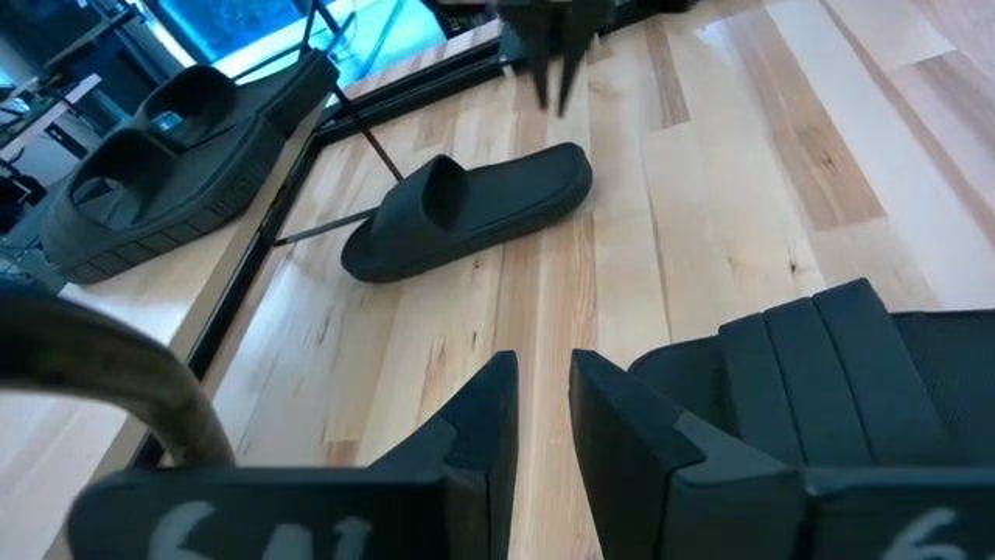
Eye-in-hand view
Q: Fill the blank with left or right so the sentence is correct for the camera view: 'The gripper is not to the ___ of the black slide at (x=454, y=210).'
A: left
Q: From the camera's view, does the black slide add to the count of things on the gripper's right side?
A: no
